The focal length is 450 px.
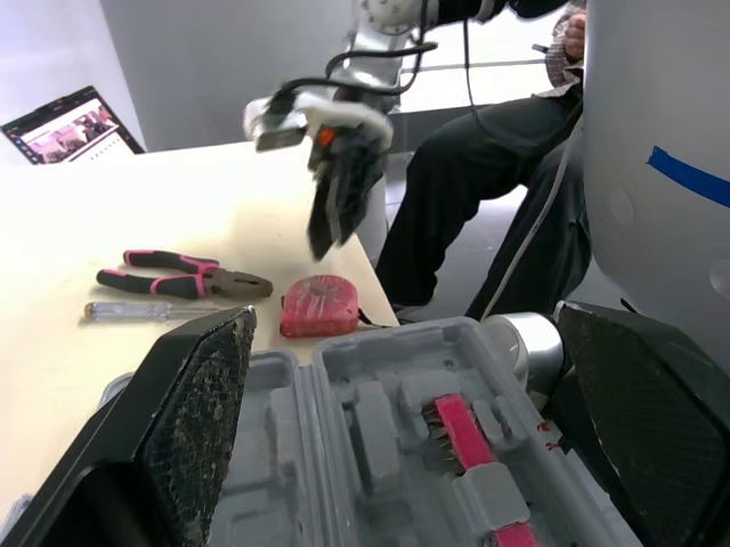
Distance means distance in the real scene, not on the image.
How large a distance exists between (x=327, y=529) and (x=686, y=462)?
0.18 meters

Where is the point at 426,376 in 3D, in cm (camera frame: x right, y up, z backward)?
(3.6, -6.2, -28.0)

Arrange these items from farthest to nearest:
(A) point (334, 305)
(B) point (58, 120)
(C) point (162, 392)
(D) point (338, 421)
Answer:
(B) point (58, 120) → (A) point (334, 305) → (D) point (338, 421) → (C) point (162, 392)

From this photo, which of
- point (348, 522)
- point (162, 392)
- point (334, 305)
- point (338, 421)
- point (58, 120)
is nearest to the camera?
point (162, 392)

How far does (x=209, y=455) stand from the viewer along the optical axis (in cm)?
7.3

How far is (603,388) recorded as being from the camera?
0.09 m

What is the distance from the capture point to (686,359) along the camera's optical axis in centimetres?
6.8

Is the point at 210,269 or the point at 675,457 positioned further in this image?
the point at 210,269

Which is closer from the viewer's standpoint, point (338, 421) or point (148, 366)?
point (148, 366)

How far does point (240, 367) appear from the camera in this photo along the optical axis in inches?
3.67

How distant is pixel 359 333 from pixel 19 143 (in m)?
0.79

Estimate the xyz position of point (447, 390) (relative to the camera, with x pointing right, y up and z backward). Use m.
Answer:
(0.047, -0.067, -0.268)

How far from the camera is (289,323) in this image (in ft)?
1.09

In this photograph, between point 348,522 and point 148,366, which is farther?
point 348,522

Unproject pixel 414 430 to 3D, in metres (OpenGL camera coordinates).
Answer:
(0.025, -0.085, -0.249)

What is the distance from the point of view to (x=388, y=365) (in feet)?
0.98

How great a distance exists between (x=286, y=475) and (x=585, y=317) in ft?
0.61

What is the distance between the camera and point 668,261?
21.1 centimetres

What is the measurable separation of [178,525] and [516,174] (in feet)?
3.13

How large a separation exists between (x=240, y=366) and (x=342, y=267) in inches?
12.12

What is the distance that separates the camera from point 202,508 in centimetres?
6.9

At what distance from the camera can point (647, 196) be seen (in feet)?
0.69

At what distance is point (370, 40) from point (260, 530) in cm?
34.9
